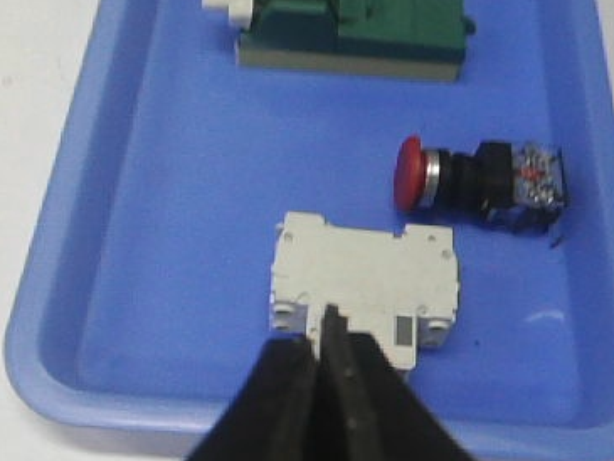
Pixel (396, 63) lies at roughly 42.9cm from the camera.
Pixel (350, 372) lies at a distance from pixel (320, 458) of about 1.3cm.
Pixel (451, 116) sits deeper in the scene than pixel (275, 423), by 33.6cm.
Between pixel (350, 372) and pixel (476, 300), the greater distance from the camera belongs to pixel (476, 300).
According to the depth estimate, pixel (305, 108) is 42.8cm from the camera.
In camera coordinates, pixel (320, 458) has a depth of 10.6cm.
